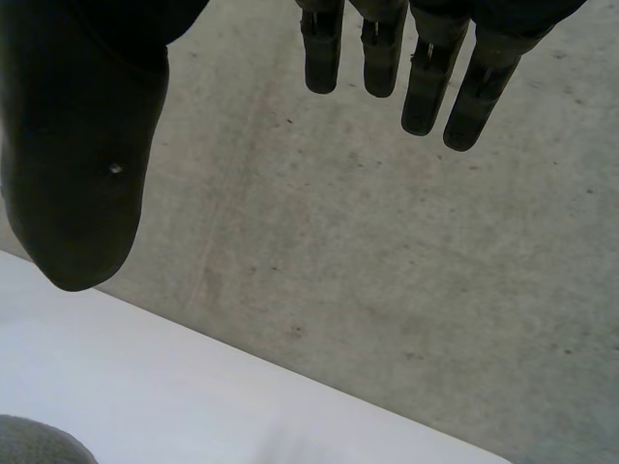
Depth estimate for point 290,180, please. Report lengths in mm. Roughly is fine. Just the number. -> 680
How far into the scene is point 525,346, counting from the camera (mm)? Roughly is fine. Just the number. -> 630
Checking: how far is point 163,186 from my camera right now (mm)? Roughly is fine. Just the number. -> 720
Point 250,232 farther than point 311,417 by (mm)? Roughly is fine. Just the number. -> 103
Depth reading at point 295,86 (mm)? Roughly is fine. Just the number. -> 668
